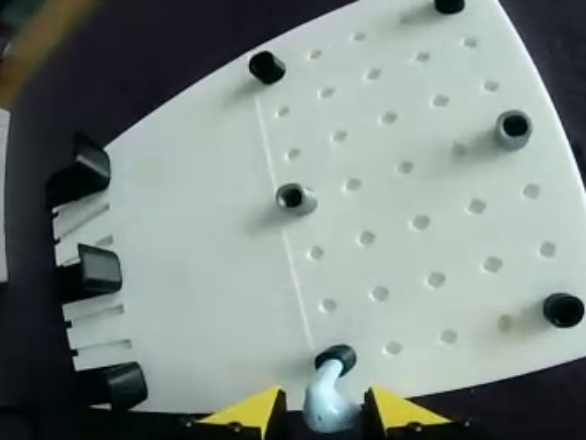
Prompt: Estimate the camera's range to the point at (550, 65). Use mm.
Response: Approximately 108 millimetres.

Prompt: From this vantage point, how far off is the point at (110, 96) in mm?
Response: Approximately 226 millimetres.

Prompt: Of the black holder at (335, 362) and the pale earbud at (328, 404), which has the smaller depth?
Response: The pale earbud.

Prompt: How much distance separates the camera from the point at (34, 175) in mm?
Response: Approximately 280 millimetres.

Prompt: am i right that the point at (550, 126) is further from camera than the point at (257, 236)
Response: No.

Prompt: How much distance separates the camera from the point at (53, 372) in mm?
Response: Approximately 246 millimetres.

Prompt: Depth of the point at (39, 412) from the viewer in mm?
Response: Approximately 267 millimetres.

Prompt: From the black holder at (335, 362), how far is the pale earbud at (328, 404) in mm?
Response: Approximately 26 millimetres.

